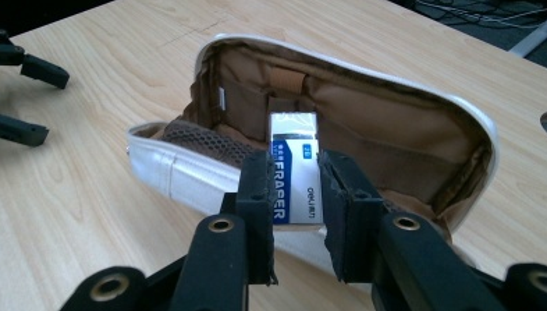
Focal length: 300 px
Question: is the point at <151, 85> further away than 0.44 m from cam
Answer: no

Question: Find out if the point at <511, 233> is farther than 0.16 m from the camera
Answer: yes

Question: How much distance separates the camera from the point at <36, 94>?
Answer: The camera is 0.327 m from the point at <36, 94>.

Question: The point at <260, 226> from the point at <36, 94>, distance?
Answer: Roughly 0.370 m in a straight line.

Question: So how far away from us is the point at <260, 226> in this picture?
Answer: 0.074 m from the camera.

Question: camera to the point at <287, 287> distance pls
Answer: Around 0.209 m.

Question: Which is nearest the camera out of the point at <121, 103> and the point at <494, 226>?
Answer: The nearer one is the point at <494, 226>.

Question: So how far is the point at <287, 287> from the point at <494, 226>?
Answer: roughly 0.170 m

